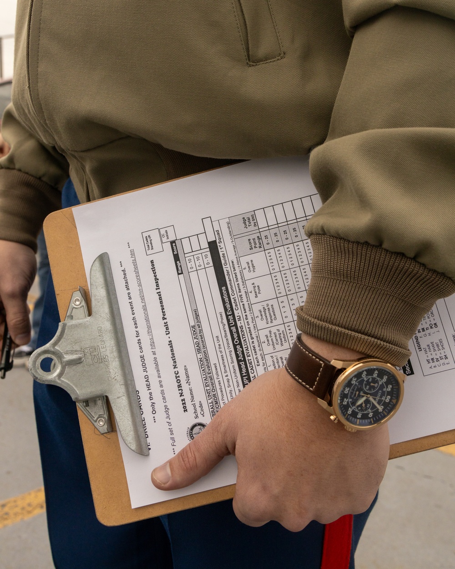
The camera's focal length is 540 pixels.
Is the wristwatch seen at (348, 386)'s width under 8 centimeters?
Yes.
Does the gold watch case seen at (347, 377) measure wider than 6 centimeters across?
No.
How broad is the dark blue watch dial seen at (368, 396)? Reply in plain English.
I'd estimate 4.0 centimeters.
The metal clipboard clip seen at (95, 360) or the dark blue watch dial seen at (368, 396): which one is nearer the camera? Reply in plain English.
The dark blue watch dial is nearer.
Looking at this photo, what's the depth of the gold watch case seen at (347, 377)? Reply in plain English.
Looks like 31.5 centimeters.
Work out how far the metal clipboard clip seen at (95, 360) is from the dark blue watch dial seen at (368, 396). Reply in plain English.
About 19.9 centimeters, straight-line.
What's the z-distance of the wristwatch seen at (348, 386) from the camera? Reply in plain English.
Maybe 32.0 centimeters.
